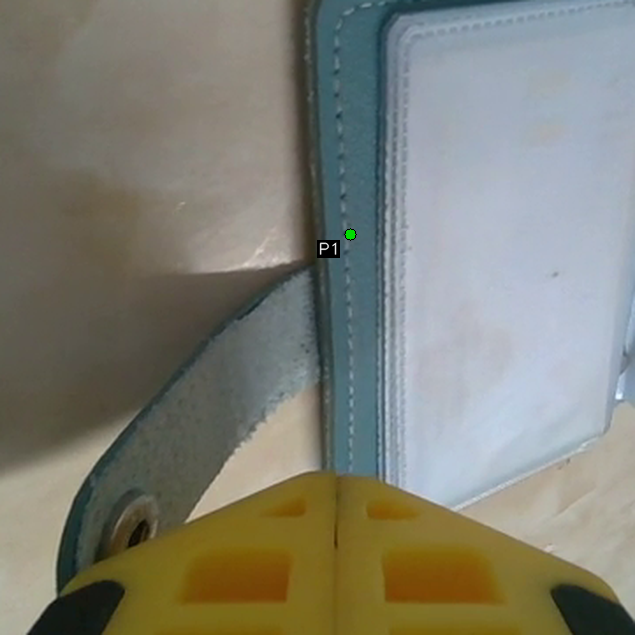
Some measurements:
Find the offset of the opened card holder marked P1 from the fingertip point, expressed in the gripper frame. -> Travel 0 cm right, 3 cm up and 2 cm forward.
